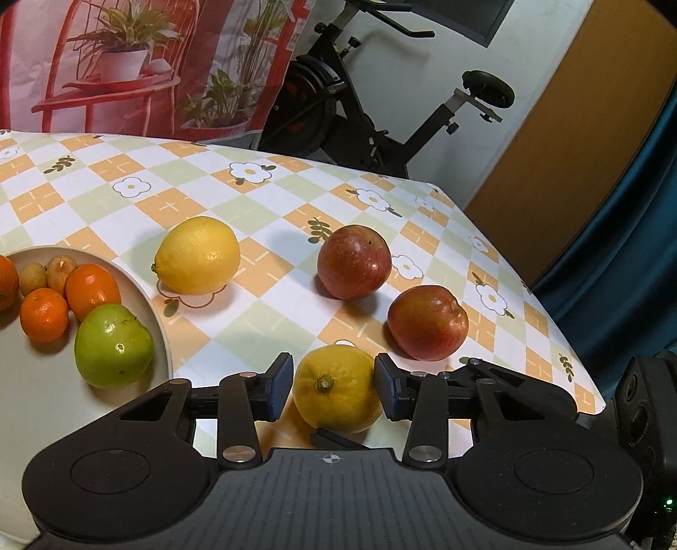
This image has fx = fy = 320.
- Going by depth from the camera, is the yellow lemon at <336, 391> the nearer one relative to point <253, 245>? Return JSON.
- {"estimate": true}
- depth of the exercise bike at <359, 106>
Report lengths in metres. Return JSON.
- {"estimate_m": 1.094}
- What depth does the camera see the green apple at <113, 345> at (metres)? Return JSON.
- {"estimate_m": 0.129}
- How much distance lies between the green apple at <113, 345> and the exercise bike at <359, 106>, point to point (metres)? Return JSON.
- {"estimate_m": 1.230}
- Find the distance between the checked tablecloth at <262, 202> and the camera. Report lengths in metres. Return JSON.
- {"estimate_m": 0.338}
- Please compute the straight-line distance between the printed backdrop at <148, 64> and the beige plate at <162, 334>. Report lengths in metres. Return JSON.
- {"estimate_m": 0.822}
- Determine the distance from point <107, 397> to the checked tablecloth at <262, 202>. Report lengths in metres. Return JSON.
- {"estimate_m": 0.258}
